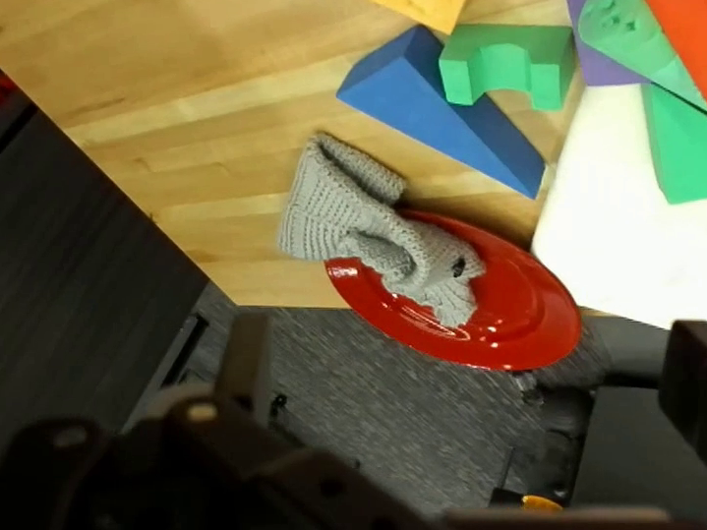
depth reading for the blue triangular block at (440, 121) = 51.1 cm
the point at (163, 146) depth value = 75.3 cm
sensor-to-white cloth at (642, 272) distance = 54.8 cm
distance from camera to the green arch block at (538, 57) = 44.4 cm
